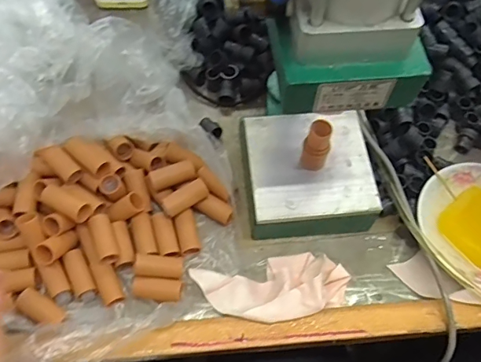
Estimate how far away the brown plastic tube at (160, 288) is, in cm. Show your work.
Edge pixels: (132, 287), (181, 292)
Actual span ≈ 4.7 cm
Apparent span = sqrt((181 - 132)^2 + (292 - 287)^2) = 49 px
Focal length ≈ 440 px
Distance from the camera = focal length * actual span / apparent span = 440 * 4.7 / 49 = 42.2 cm
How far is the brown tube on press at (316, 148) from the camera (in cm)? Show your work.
Edge pixels: (322, 119), (311, 170)
Actual span ≈ 5.1 cm
Apparent span = sqrt((322 - 311)^2 + (170 - 119)^2) = 52 px
Distance from the camera = focal length * actual span / apparent span = 440 * 5.1 / 52 = 43.2 cm
